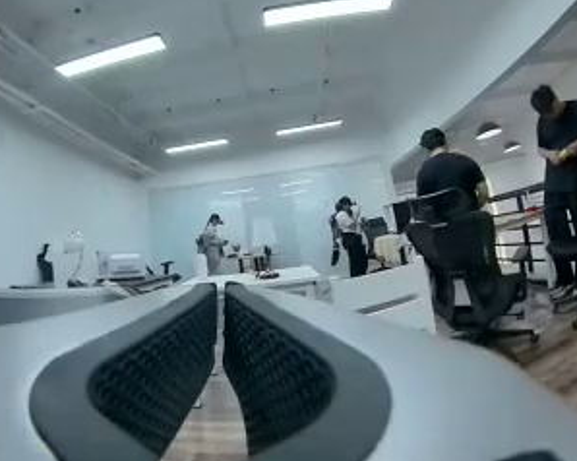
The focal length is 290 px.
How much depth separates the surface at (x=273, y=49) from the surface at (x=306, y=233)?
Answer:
2.34 meters
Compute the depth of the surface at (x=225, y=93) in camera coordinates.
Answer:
4.70 meters
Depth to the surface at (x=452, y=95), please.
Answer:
3.57 meters
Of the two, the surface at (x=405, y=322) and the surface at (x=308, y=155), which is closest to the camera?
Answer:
The surface at (x=405, y=322)
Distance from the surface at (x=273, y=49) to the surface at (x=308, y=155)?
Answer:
2.57 meters
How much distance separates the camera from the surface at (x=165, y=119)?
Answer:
5.22 meters
